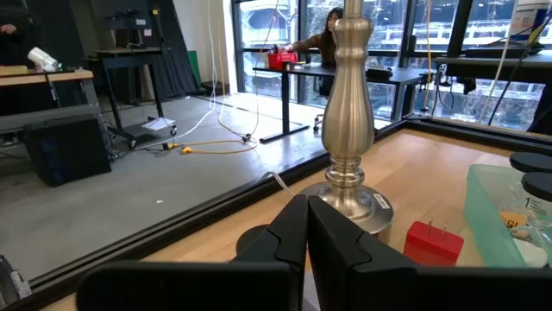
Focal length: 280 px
Based on the hand-eye camera, up or down to aim at the red plug block near (x=432, y=245)?
Down.
Left of the end effector or right of it, where's the red plug block near (x=432, y=245)?
Right.
What's the remaining forward stroke to the red plug block near (x=432, y=245)?
4.8 in.
